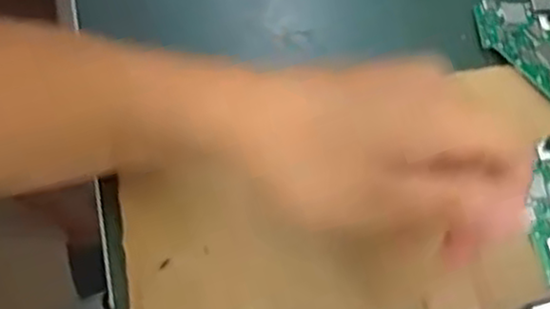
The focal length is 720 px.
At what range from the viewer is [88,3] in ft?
1.577

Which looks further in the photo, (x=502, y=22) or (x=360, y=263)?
(x=502, y=22)

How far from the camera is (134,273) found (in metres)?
0.400

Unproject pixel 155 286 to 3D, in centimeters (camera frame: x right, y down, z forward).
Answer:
(-6.2, 6.9, 39.7)

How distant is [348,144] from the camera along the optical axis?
0.941 feet

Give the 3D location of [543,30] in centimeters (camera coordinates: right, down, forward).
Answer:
(16.8, -7.7, 43.3)

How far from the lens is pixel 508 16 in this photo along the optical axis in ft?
1.442

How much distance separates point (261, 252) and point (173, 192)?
58 mm

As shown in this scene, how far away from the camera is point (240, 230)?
0.397 meters

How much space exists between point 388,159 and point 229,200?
0.452 ft

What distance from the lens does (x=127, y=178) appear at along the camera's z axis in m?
0.404

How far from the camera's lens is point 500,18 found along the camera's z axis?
17.24 inches

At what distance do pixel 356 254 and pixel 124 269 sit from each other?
0.406 ft

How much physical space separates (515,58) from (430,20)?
60mm

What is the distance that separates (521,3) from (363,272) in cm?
20.3

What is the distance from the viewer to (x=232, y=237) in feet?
1.304

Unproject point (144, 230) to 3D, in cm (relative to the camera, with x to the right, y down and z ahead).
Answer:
(-6.9, 4.0, 40.4)

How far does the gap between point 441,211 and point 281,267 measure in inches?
4.88

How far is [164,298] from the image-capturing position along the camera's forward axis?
39.5cm
